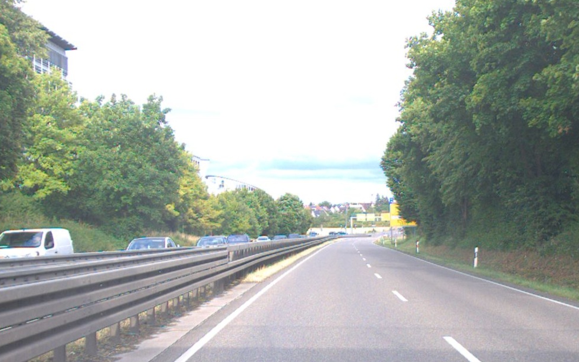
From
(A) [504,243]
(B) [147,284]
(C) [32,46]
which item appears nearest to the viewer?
(B) [147,284]

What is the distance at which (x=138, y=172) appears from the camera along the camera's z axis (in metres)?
73.5

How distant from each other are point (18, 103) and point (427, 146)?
3830cm

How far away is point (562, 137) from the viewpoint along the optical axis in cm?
3677

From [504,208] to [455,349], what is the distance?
48.5 metres

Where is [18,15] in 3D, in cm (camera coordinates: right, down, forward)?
(-1248, -726, 4533)

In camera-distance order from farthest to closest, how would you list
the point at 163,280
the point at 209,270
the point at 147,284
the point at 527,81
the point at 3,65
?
the point at 3,65, the point at 527,81, the point at 209,270, the point at 163,280, the point at 147,284

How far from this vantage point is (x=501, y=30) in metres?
34.8

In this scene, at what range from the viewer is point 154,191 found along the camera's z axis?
244 ft

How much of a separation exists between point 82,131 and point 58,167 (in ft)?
14.2

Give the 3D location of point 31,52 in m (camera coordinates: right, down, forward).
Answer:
(-11.63, -5.48, 44.28)

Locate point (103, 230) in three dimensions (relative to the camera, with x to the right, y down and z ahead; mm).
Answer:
(-14535, 3707, 75748)

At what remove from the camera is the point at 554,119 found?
105 feet

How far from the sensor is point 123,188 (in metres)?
73.2

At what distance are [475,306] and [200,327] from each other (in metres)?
7.01

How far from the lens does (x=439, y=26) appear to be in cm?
4836

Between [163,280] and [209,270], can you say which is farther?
[209,270]

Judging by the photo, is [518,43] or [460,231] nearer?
[518,43]

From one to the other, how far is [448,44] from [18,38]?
63.9 ft

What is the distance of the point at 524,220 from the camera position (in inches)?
2010

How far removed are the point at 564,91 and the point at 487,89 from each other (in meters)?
7.08

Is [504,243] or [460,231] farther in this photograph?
[460,231]

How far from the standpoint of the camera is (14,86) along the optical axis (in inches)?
1503
